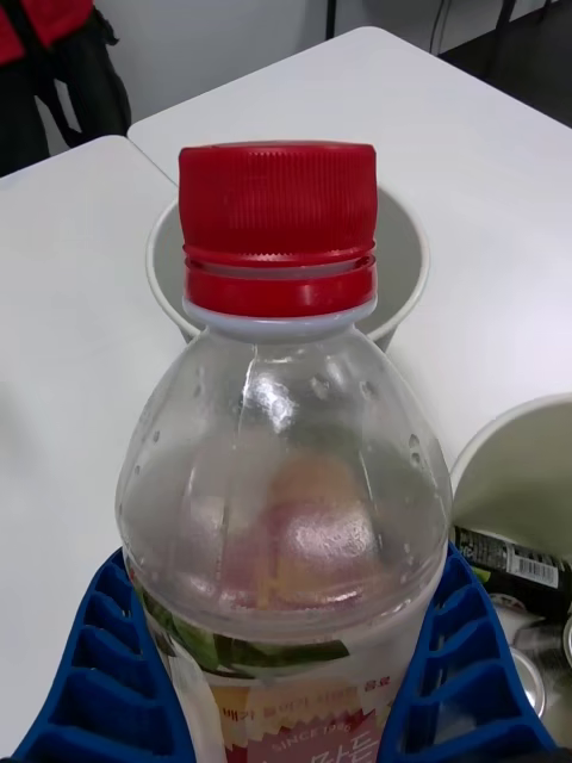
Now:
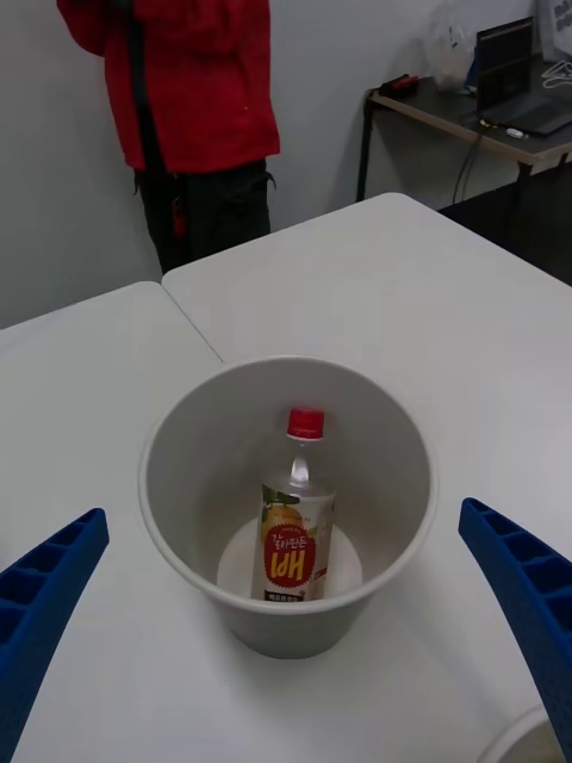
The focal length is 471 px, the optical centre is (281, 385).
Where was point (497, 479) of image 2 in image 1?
[477, 299]
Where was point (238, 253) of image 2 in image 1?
[206, 97]
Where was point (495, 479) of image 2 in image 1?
[475, 299]
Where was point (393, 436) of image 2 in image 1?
[386, 228]
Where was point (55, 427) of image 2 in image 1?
[40, 280]
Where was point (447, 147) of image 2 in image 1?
out of view
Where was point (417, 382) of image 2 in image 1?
hidden
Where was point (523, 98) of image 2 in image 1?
out of view
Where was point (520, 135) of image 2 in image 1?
out of view
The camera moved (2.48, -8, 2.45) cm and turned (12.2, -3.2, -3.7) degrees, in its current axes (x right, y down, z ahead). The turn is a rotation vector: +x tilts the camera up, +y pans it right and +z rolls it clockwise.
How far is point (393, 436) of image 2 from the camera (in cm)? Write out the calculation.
Match in image 1: (386, 228)
Lens distortion: small
Corrected for the turn = (386, 228) rotated by (-12.2, 3.2, 3.7) degrees = (415, 340)
Shift in y = 340 − 436 = -96 px
Pixels from centre = 340 − 385 = -45 px
Depth = (focal length × move down − pixels from centre × move ahead) ÷ shift = (471 × (-8) − (-45) × 2.45) ÷ (-96) = (-3768 − (-110.25)) ÷ (-96) = -3657.75 ÷ (-96) = 38.1 cm
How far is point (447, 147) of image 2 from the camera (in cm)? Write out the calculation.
Match in image 1: out of view, so can't triangulate
Depth by eye ≈ 221.4 cm
